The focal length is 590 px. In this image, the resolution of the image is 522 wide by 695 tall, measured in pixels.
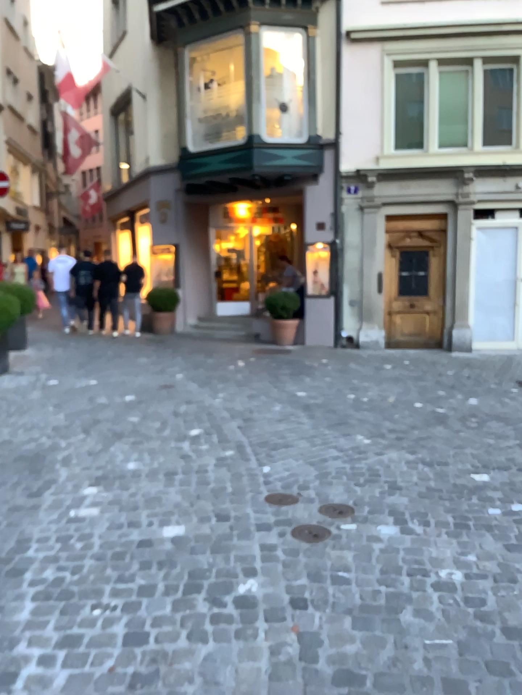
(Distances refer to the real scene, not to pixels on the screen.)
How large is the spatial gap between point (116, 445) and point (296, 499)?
5.68 ft

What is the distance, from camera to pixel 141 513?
320cm

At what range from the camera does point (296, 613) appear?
88.0 inches

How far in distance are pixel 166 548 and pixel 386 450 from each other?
2007 millimetres

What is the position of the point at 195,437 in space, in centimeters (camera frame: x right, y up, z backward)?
(-51, -78, -471)

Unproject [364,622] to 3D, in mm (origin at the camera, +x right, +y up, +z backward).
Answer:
(385, -1042, -2174)

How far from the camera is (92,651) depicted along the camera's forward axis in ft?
6.68

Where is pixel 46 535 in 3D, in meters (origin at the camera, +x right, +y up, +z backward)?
(-1.07, -0.98, -2.95)

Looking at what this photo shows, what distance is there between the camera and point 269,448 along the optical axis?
14.5 feet

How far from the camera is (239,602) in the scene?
231 centimetres

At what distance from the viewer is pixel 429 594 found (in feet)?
7.66

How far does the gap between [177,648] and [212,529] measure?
3.12 feet

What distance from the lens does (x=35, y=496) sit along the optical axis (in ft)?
11.3

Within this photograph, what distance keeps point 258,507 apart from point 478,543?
3.76 feet

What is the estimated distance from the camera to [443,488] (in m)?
3.47

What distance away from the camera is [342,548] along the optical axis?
2750 mm
